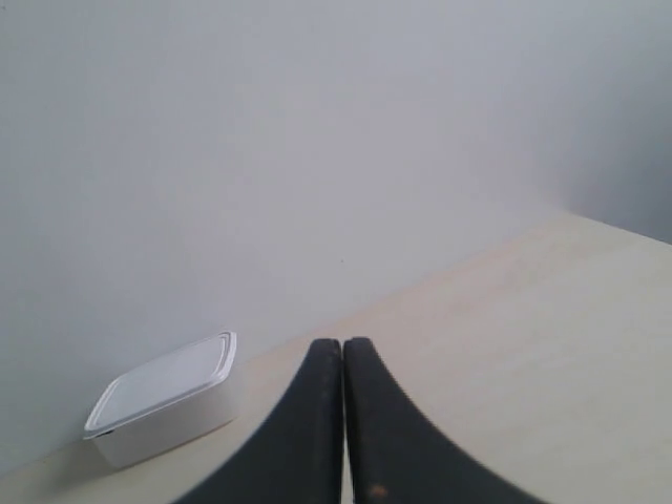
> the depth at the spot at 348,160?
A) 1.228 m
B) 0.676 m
B)
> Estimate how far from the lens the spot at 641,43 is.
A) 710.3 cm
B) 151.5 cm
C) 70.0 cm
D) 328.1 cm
C)
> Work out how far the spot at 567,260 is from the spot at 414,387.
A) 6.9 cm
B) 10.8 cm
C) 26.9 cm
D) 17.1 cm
C)
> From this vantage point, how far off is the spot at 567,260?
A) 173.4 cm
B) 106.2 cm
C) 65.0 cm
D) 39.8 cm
C)
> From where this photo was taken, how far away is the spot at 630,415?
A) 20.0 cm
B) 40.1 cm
B)
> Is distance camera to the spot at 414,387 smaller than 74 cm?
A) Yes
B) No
A)
